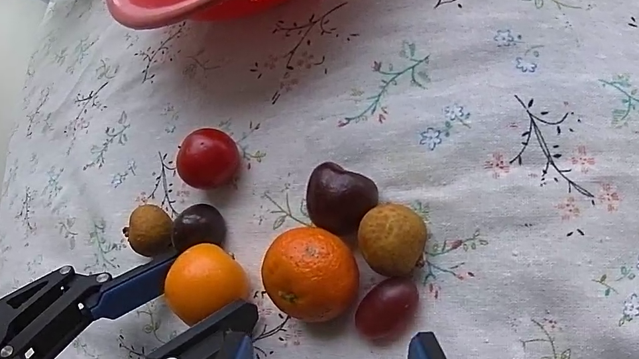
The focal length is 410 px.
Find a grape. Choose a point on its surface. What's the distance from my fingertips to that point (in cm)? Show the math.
Where the fingertips would meet: at (331, 350), depth ≈ 12.9 cm
Grape: at (385, 305), depth ≈ 15.2 cm
Ahead = object depth - fingertip depth = 15.2 - 12.9 = 2.3 cm
Right of the fingertips ≈ 2.1 cm
Down from the fingertips ≈ -1.1 cm
Distance = √(ahead² + right² + down²) = √(2.3² + 2.1² + (-1.1)²) = 3.3 cm
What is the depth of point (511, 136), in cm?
14.9
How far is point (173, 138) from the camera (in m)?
0.231
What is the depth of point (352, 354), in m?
0.168
